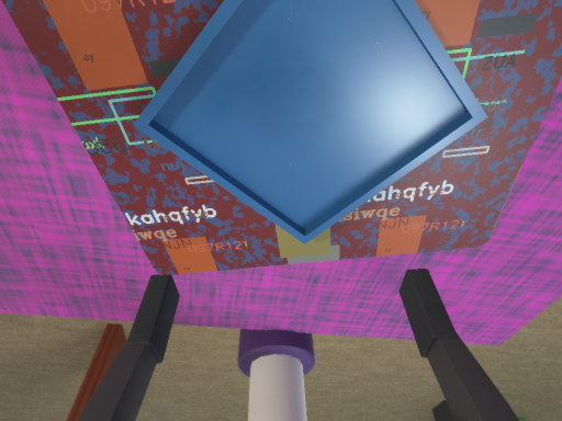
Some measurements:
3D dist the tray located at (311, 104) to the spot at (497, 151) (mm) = 133
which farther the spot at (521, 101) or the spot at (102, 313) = spot at (102, 313)
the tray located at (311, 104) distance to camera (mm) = 189
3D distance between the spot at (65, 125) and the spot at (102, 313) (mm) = 211
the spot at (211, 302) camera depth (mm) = 321
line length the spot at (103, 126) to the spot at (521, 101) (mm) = 254
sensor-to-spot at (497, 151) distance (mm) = 216
